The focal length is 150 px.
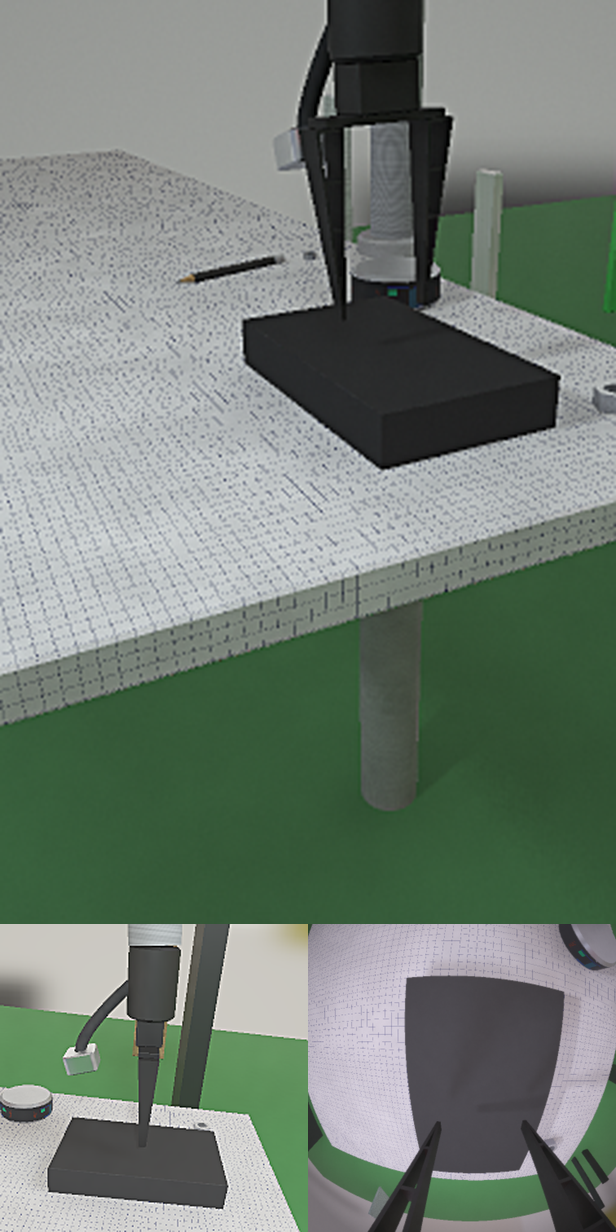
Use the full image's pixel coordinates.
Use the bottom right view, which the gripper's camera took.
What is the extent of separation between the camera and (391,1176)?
1.781 m

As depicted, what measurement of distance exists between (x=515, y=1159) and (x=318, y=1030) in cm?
32.8

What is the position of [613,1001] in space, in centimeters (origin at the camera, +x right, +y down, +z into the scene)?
(21.6, -9.9, 11.3)

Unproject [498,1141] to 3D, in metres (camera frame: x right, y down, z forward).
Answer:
(0.038, 0.069, 0.149)

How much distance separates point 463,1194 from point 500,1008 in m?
2.586

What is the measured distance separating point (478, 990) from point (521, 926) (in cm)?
11.2

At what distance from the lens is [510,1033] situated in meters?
0.106

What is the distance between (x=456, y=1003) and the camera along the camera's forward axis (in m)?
0.099

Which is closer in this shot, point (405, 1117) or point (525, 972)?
point (525, 972)

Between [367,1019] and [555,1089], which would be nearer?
[367,1019]

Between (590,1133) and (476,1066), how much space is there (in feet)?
7.351

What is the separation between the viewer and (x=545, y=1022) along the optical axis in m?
0.101

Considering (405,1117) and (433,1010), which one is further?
(405,1117)

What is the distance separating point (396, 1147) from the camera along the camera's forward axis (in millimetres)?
216

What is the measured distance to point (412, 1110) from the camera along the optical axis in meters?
0.137

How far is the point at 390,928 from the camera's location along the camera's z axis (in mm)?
95

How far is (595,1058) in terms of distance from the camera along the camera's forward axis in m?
0.147
